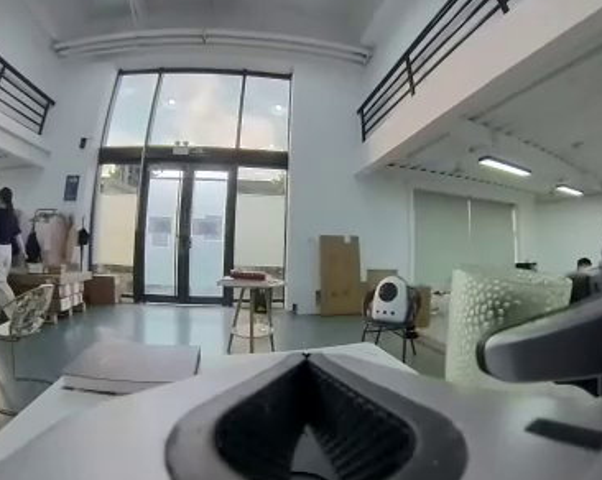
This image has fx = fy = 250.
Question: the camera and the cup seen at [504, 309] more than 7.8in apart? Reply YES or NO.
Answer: NO

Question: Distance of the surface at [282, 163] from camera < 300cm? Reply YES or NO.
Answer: NO

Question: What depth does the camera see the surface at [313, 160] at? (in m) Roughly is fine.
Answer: 4.12m or so.

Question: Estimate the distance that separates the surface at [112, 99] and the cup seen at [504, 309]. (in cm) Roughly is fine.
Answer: Close to 566cm.

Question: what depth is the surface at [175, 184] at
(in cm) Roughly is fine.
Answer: It's about 390cm away.

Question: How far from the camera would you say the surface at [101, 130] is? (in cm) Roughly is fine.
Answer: 345cm or so.

